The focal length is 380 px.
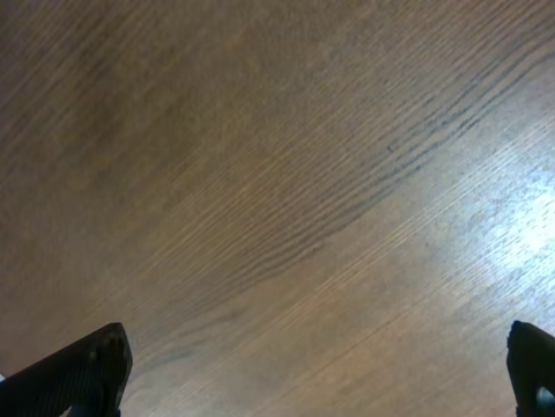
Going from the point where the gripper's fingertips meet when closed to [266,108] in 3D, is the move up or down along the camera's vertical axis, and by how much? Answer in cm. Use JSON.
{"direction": "up", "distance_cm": 9.6}

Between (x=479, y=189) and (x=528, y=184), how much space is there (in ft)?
0.109

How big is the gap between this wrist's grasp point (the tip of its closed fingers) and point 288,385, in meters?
0.216

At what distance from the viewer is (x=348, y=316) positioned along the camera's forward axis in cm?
26.7

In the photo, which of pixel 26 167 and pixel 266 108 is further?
pixel 26 167

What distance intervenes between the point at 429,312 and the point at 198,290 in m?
0.166

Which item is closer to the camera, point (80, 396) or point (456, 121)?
point (80, 396)

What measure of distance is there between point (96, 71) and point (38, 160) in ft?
0.231

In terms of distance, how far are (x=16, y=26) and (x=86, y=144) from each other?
75 mm

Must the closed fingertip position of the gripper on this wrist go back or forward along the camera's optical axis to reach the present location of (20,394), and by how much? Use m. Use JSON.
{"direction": "back", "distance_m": 0.025}

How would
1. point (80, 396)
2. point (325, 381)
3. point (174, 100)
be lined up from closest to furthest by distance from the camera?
point (80, 396) → point (174, 100) → point (325, 381)

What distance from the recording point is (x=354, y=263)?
25.6 cm

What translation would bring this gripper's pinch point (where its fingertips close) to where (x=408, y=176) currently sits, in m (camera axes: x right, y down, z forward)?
(0.077, -0.055, 0.143)

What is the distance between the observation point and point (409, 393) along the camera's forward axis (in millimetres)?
281

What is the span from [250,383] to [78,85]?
0.779ft

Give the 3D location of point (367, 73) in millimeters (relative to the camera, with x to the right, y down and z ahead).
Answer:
(55, -82, 223)

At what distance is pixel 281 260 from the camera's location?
0.259 metres

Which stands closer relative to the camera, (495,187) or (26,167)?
(495,187)

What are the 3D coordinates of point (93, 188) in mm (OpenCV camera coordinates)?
(-120, -13, 256)

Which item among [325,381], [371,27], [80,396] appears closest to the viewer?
[80,396]

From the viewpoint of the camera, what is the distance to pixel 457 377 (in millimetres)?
274

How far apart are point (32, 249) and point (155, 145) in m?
0.116

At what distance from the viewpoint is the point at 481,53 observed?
0.703 ft

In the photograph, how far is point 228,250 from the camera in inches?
10.26

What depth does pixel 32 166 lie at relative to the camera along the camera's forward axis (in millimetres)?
255

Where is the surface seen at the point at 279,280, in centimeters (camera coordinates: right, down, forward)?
(0.2, 5.0, 26.4)

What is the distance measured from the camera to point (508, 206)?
237 millimetres
